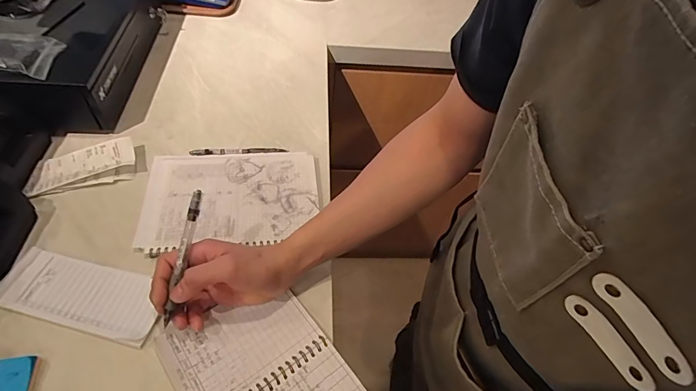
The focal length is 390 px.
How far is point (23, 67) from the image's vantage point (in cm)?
49.4

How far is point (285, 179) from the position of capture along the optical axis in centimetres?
54.7

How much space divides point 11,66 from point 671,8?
0.654m

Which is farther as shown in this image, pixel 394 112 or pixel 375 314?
pixel 375 314

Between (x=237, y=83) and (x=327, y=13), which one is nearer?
(x=237, y=83)

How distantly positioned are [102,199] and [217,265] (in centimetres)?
24.7

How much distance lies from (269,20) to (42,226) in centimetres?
53.8

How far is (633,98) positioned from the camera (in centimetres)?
18.5

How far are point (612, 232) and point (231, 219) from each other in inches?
16.03

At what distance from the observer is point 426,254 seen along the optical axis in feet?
4.801

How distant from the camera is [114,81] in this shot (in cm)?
57.8

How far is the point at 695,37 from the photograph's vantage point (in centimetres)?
15.0

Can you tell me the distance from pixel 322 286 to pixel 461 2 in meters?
0.779

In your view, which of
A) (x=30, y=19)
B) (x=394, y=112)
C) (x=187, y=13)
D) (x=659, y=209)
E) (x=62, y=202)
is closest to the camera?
(x=659, y=209)

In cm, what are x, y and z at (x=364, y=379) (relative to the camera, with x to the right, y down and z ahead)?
(5.5, 61.9, 131.4)

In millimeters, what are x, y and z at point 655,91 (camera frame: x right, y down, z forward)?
(135, -46, 172)

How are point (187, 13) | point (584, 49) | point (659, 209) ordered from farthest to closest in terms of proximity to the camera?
point (187, 13)
point (584, 49)
point (659, 209)

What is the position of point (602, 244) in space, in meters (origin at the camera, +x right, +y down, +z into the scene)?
(0.139, 0.027, 0.215)

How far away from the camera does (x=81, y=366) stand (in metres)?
0.386

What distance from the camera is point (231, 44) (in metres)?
0.748

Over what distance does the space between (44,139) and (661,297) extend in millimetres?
687

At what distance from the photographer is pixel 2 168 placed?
476 mm

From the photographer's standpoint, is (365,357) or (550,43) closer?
(550,43)
